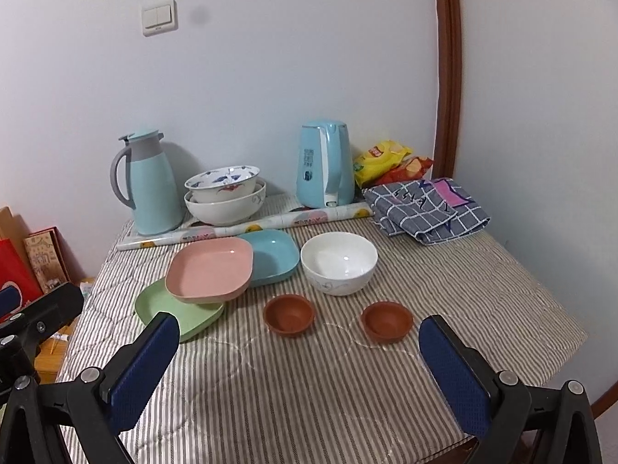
**Question:** Which way, right or left, should the robot turn its wrist to bring the green plate at (155, 299) to the middle of the picture? Answer in JSON.
**Answer:** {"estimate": "left"}

**Question:** Which vertical line of a 3x3 composition grid lies farther from the pink square plate at (213, 270): left or right? Answer in JSON.
**Answer:** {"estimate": "right"}

